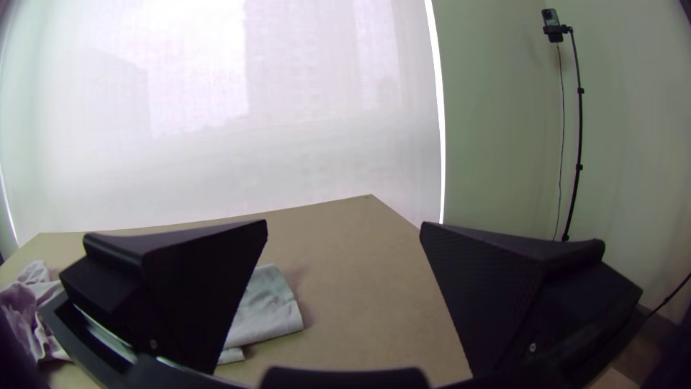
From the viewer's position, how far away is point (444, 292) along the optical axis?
0.272ft

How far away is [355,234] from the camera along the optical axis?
411mm

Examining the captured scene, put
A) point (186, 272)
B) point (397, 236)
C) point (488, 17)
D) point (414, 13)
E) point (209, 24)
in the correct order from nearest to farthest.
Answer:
point (186, 272) → point (397, 236) → point (209, 24) → point (414, 13) → point (488, 17)

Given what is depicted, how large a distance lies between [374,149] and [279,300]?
1.520 feet

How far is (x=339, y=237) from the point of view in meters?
0.406

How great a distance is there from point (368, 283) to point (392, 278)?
0.105 feet

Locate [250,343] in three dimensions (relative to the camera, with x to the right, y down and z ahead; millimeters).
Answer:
(-93, 177, 184)

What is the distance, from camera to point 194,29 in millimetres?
450

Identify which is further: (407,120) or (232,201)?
(407,120)

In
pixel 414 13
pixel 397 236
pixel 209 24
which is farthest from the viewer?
pixel 414 13

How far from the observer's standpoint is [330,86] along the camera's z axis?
580mm

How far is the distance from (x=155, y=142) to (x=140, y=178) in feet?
0.340

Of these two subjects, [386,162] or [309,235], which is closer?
[309,235]

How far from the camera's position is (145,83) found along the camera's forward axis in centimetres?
43.3

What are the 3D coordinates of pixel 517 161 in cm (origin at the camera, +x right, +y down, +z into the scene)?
(72.0, -1.1, 84.3)

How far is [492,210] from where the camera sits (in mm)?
834

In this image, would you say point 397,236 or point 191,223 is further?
point 191,223

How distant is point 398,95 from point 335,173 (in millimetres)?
270

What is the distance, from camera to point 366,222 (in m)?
0.452

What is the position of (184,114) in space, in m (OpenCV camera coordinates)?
(-0.372, -0.117, 0.482)

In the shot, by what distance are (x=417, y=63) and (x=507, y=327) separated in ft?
2.310

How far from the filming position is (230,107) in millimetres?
516

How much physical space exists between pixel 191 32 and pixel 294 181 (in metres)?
0.458
